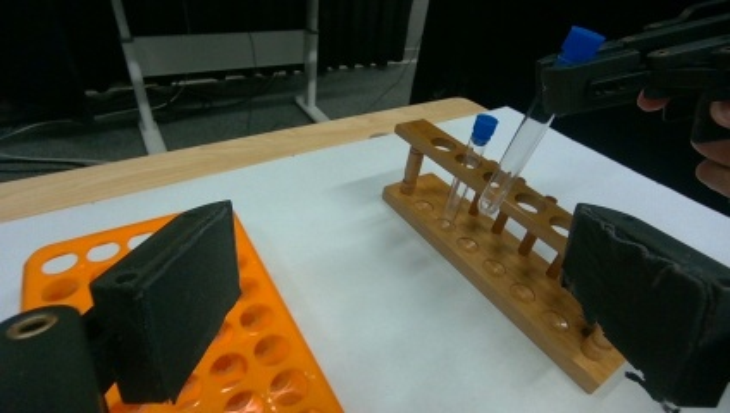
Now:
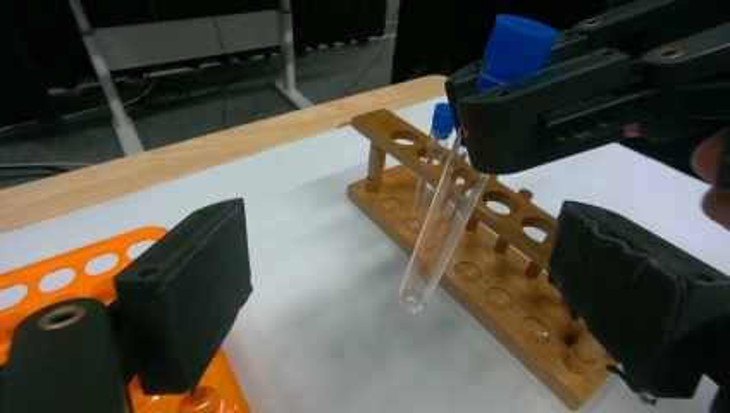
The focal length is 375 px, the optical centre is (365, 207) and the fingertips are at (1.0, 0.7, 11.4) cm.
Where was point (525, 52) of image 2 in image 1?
[585, 46]
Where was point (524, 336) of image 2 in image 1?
[545, 325]
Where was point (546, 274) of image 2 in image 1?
[560, 278]
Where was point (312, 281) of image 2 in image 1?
[351, 268]
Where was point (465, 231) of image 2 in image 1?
[492, 233]
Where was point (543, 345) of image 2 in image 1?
[562, 334]
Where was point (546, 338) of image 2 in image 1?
[565, 328]
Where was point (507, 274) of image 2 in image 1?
[529, 273]
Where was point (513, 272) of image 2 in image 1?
[535, 272]
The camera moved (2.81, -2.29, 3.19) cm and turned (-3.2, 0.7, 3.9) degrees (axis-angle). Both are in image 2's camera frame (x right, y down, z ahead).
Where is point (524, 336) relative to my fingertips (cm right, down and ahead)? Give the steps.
Same point in image 1: (545, 325)
Lens distortion: small
With the camera's turn undone = (545, 325) rotated by (3.2, -0.7, -3.9) degrees = (544, 290)
Shift in y = 290 - 336 = -46 px
Pixels from centre = 290 - 207 = 83 px
Depth = (focal length * move down - pixels from centre * move ahead) / shift = (375 * (-2.29) - 83 * 3.19) / (-46) = (-858.75 - 264.77) / (-46) = -1123.52 / (-46) = 24.4 cm
Right of the camera = (x - centre x) * depth / focal length = (524 - 365) * 24.4 / 375 = 10.3 cm
Down from the camera = (y - centre y) * depth / focal length = (336 - 207) * 24.4 / 375 = 8.4 cm
From the fingertips = (right, down, depth) - fingertips = (10.3, 8.4, 24.4) - (1.0, 0.7, 11.4) = (9.3, 7.7, 13.0) cm
Is that point where the fingertips would close? no
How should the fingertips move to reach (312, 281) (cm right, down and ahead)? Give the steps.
Same point in image 1: (351, 268)
Lens distortion: small
With the camera's turn undone = (351, 268) rotated by (3.2, -0.7, -3.9) degrees = (350, 248)
Shift in x = 350 - 312 = 38 px
Pixels from centre = 350 - 365 = -15 px
Depth = (focal length * move right - pixels from centre * move ahead) / shift = (375 * 2.81 - (-15) * 3.19) / 38 = (1053.75 - (-47.85)) / 38 = 1101.6 / 38 = 29.0 cm
Right of the camera = (x - centre x) * depth / focal length = (312 - 365) * 29.0 / 375 = -4.1 cm
Down from the camera = (y - centre y) * depth / focal length = (281 - 207) * 29.0 / 375 = 5.7 cm
From the fingertips = (right, down, depth) - fingertips = (-4.1, 5.7, 29.0) - (1.0, 0.7, 11.4) = (-5.1, 5.0, 17.6) cm
Is that point where the fingertips would close? no
